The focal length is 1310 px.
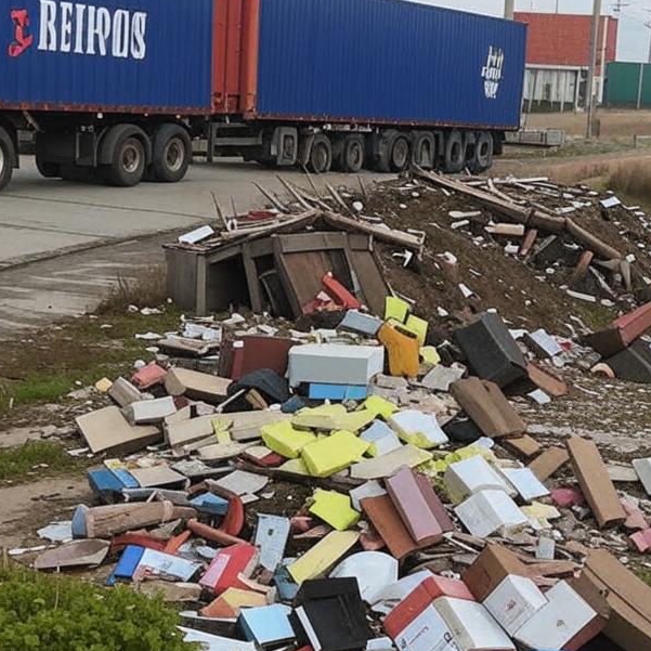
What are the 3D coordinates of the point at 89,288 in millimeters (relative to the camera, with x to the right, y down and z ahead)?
(-2418, -375, 13539)

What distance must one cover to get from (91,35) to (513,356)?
43.1ft

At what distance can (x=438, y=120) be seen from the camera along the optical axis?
32.2m

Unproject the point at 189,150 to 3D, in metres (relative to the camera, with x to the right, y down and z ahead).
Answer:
(-2.58, -3.32, 25.01)

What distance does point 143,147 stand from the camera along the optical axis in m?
23.8

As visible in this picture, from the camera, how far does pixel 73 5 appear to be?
21189 mm

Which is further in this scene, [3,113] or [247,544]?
[3,113]

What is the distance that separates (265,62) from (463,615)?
72.0 ft

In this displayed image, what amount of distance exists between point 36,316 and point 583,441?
577cm

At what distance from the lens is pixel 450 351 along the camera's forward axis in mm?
11492

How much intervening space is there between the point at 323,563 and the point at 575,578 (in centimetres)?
130

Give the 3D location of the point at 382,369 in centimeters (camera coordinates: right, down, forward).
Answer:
(45, 35, 1028)

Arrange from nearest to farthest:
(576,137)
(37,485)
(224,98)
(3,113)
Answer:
1. (37,485)
2. (3,113)
3. (224,98)
4. (576,137)

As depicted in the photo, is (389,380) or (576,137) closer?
(389,380)

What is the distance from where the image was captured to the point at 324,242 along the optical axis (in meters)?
12.1

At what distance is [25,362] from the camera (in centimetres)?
1053

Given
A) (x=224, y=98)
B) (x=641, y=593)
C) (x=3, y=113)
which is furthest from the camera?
(x=224, y=98)

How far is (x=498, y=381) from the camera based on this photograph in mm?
10657

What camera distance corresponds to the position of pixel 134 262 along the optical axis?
15.3 m

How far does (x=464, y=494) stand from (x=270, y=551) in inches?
47.7

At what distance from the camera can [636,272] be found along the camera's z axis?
16667mm

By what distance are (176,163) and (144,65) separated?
2379 mm
